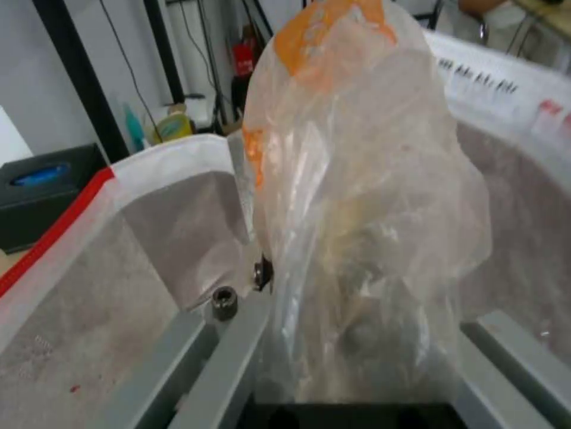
### How far off is the surface at 33,218 from whoever took this picture?
A) 44 inches
B) 22 inches
B

### Guess how far the surface at 194,112 is from the lens.
A) 147 inches
B) 48 inches
C) 84 inches
D) 258 inches
B

### Estimate how far the surface at 63,147 lies from the surface at 68,31 in the physical scene.
A) 4 inches
B) 19 inches
C) 9 inches
C

### Give me the direct distance from the surface at 74,181 to the surface at 216,242.
A) 18 inches
B) 39 inches
C) 9 inches
D) 84 inches
A

### Range to the surface at 66,114?
A) 30 inches
B) 59 inches
C) 115 inches
A

### The surface at 216,242 — depth?
A) 18 inches
B) 37 inches
C) 12 inches
D) 26 inches
C

